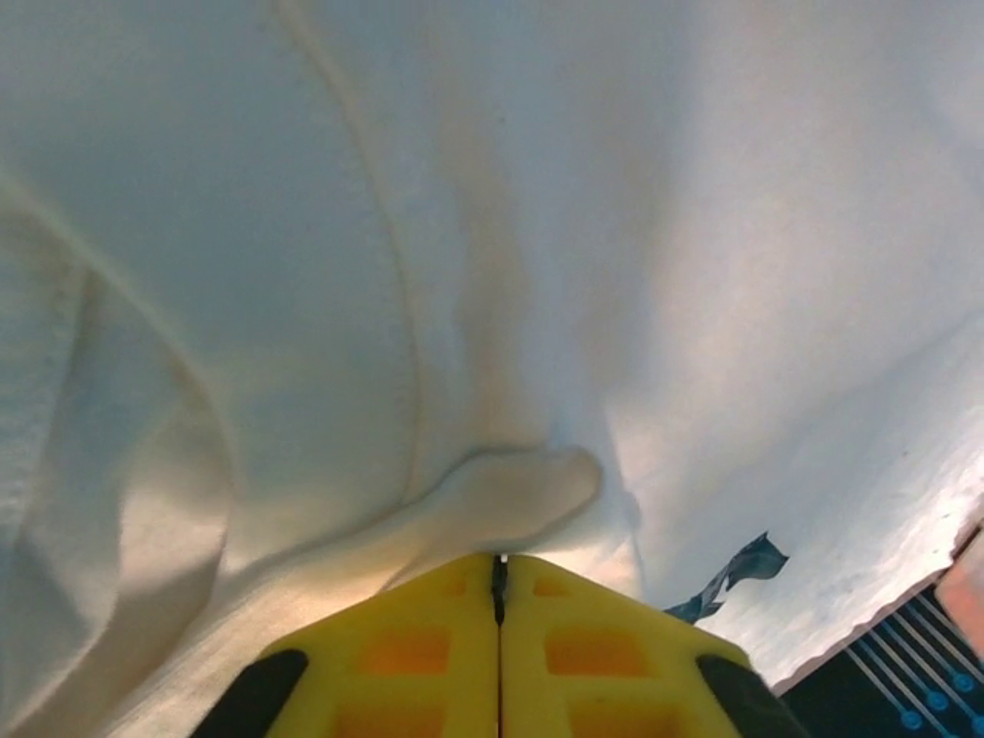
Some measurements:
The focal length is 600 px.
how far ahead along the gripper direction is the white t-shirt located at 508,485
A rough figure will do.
1 cm.
